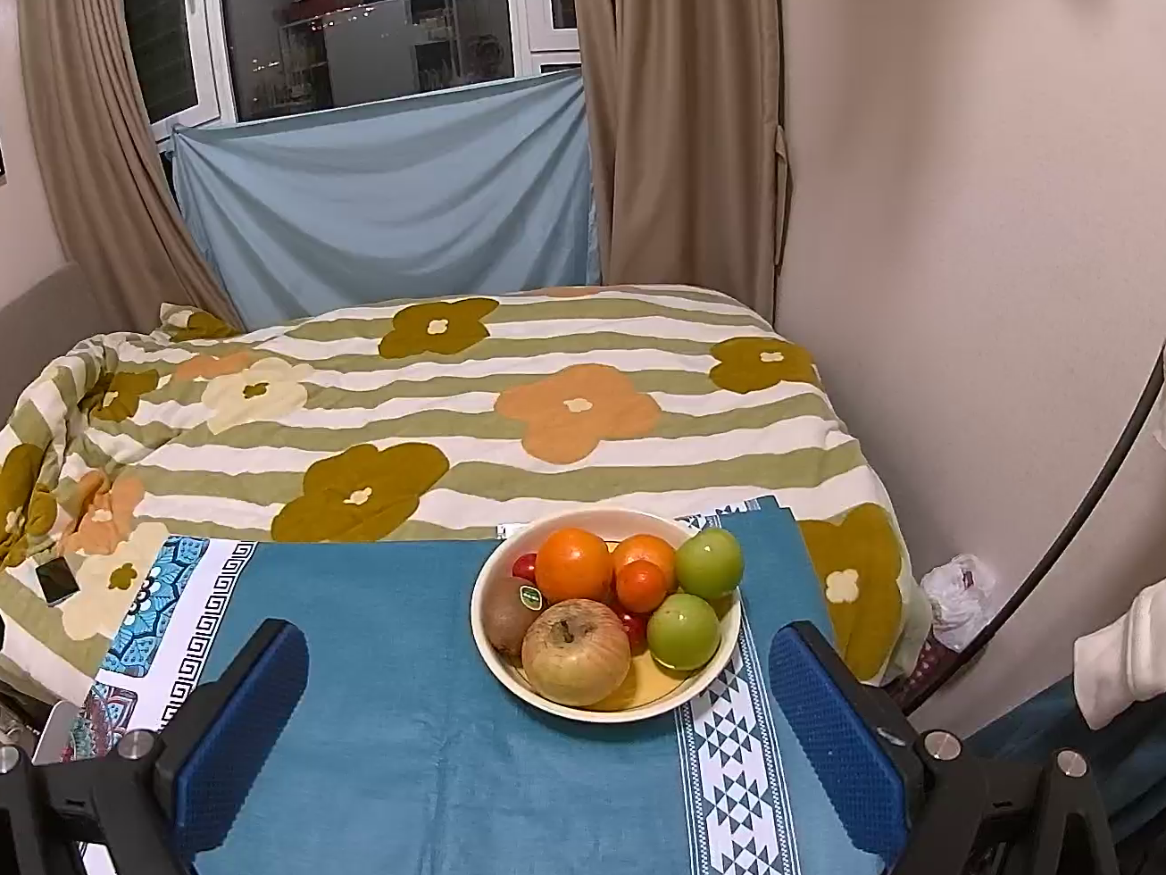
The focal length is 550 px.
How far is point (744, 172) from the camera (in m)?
1.247
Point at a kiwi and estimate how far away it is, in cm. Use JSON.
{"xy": [512, 616], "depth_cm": 37.8}
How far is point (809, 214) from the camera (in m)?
1.119
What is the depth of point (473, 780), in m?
0.325
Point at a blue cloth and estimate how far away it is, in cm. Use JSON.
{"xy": [445, 754], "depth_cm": 34.0}
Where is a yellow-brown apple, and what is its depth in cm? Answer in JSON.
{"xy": [577, 652], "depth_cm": 32.6}
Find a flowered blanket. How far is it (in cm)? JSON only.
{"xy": [401, 415], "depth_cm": 99.3}
